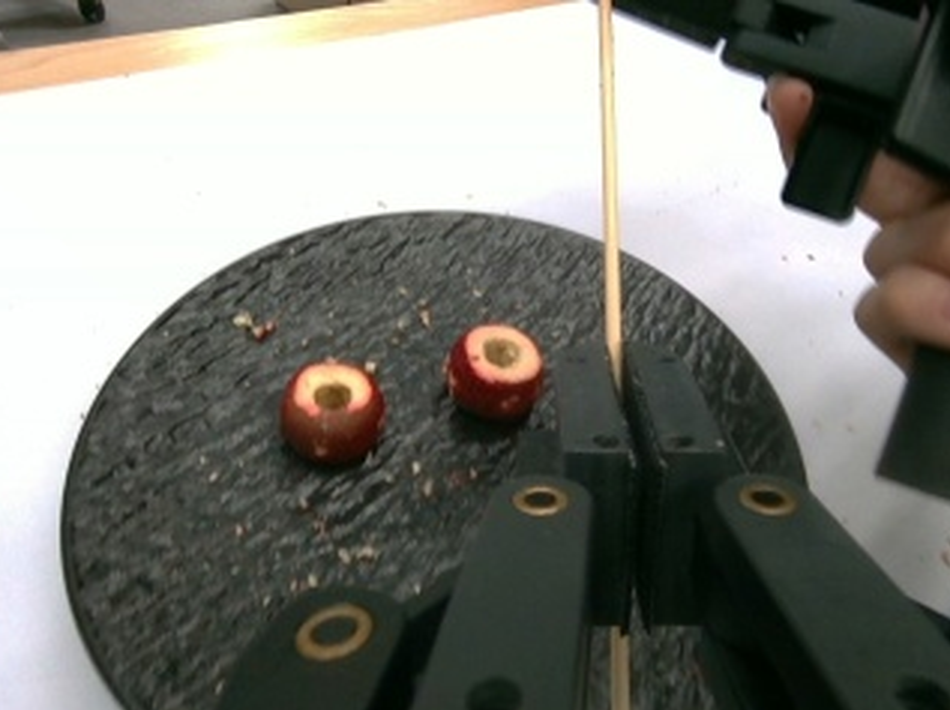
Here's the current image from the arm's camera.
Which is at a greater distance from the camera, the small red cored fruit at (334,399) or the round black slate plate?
The small red cored fruit
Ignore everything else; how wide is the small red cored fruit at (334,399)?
Around 2.8 centimetres
